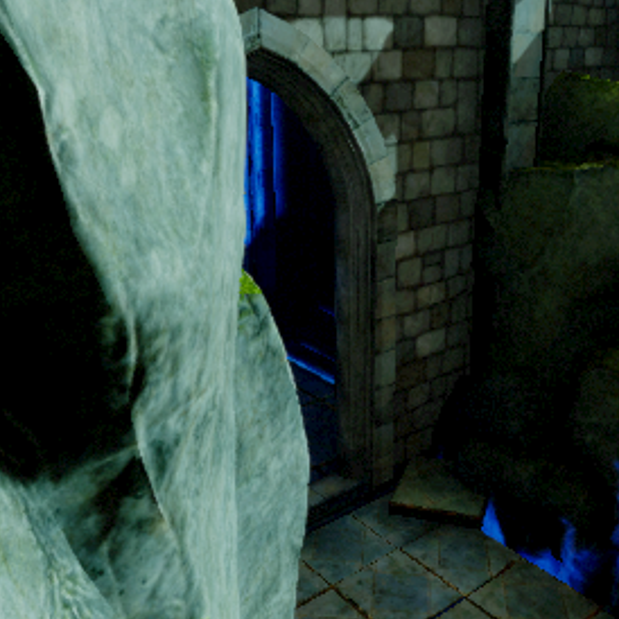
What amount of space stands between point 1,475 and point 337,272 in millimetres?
6676

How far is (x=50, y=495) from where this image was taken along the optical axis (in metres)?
1.59

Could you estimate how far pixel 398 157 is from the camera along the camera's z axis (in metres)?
7.83

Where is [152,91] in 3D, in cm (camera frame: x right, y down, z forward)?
(-36, -50, 161)

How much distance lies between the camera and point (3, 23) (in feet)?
3.68

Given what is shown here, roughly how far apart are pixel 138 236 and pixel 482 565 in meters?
7.11

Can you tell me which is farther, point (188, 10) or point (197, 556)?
point (197, 556)

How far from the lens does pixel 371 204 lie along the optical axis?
766 cm

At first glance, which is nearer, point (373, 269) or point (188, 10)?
point (188, 10)

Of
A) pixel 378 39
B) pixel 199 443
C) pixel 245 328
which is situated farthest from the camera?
pixel 378 39

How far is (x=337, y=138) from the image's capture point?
7306mm

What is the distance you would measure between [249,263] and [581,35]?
654 centimetres

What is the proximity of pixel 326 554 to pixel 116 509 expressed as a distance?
21.8 ft

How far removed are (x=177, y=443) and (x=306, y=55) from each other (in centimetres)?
557

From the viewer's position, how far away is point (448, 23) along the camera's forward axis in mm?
7774

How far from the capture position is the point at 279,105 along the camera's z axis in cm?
1127

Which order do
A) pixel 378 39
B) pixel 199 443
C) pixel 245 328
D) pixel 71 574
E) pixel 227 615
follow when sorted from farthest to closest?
pixel 378 39
pixel 245 328
pixel 227 615
pixel 199 443
pixel 71 574

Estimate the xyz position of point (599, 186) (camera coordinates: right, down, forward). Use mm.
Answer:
(3203, -1385, 7999)

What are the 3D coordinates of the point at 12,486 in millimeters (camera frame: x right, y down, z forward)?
(-623, 366, 1522)

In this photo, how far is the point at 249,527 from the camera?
3.94 meters

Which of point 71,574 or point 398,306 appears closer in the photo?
point 71,574

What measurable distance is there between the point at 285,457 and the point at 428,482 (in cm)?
498

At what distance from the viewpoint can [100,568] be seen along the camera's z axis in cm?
170
